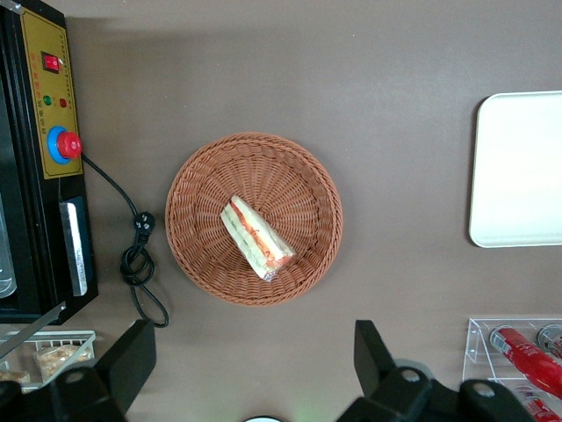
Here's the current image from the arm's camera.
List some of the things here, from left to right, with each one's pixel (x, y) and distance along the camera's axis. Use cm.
1. black machine: [46, 254], 50.7 cm
2. packaged bread: [49, 360], 63.4 cm
3. wrapped sandwich: [262, 248], 51.1 cm
4. brown wicker basket: [285, 184], 58.6 cm
5. clear plastic bin: [481, 360], 66.7 cm
6. white tray: [516, 200], 59.9 cm
7. red bottle: [536, 366], 54.4 cm

